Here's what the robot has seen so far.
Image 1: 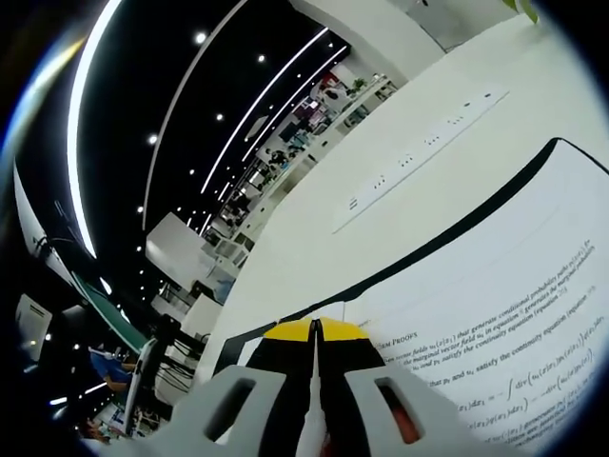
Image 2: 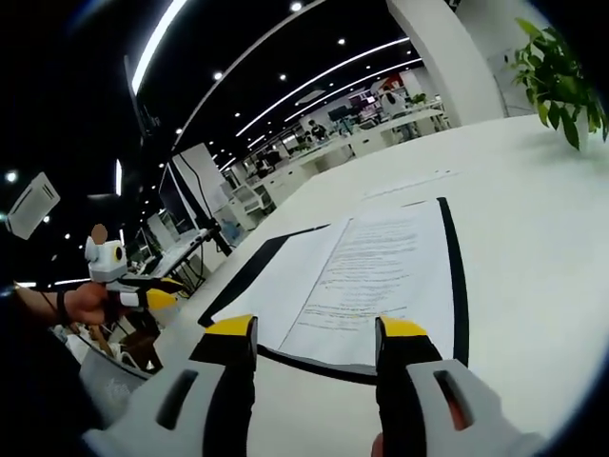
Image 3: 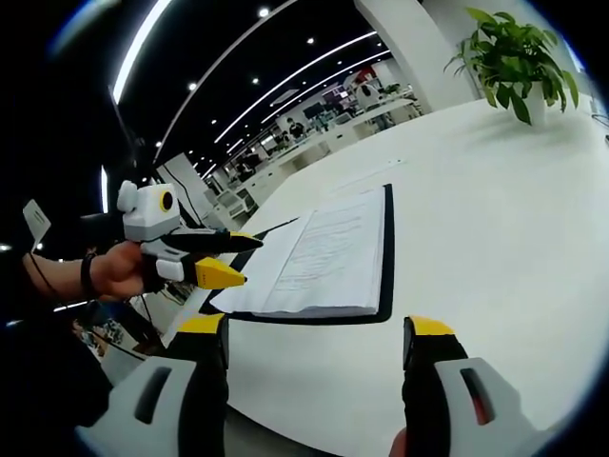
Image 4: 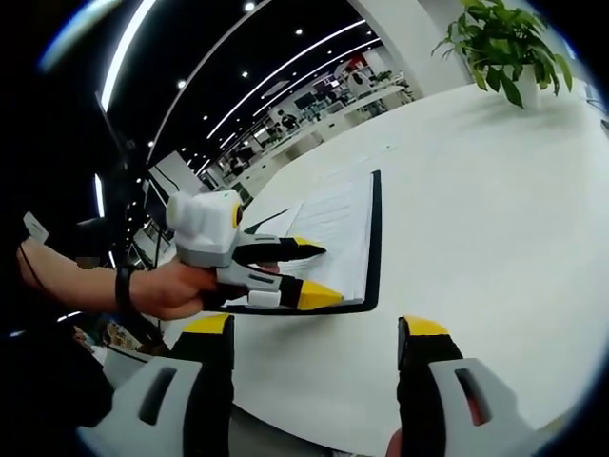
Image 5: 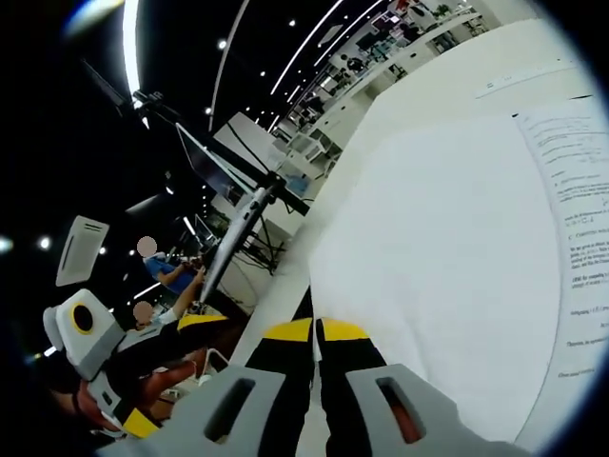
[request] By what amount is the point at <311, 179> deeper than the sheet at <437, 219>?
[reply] 11.2 feet
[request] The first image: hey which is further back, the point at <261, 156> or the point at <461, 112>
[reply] the point at <261, 156>
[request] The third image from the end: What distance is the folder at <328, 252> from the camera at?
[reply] 1.1 feet
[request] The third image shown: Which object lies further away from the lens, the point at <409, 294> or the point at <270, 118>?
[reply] the point at <270, 118>
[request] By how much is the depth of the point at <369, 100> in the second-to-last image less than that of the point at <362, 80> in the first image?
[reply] 6.0 feet
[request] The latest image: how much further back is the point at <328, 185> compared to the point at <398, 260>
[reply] 1.1 feet
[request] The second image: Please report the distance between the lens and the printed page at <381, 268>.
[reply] 0.8 feet
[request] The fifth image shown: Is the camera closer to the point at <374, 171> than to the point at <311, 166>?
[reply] yes
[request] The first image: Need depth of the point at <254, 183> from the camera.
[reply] 17.0 feet
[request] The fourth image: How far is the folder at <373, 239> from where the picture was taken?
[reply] 0.9 feet
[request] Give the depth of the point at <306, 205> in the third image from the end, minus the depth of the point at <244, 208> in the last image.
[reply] 0.7 feet
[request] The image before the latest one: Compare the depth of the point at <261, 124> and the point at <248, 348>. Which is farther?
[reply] the point at <261, 124>
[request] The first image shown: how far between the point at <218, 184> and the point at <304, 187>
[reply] 17.4 feet
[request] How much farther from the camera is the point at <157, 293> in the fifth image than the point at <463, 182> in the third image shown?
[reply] 12.4 feet
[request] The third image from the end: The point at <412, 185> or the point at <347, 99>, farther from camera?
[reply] the point at <347, 99>
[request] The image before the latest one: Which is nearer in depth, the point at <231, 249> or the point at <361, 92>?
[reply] the point at <231, 249>
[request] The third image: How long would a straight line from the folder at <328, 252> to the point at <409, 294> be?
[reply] 0.5 feet
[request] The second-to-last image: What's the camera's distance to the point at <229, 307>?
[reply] 1.2 feet
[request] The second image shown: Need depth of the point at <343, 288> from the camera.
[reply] 0.8 feet
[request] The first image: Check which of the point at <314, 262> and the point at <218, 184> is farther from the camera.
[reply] the point at <218, 184>
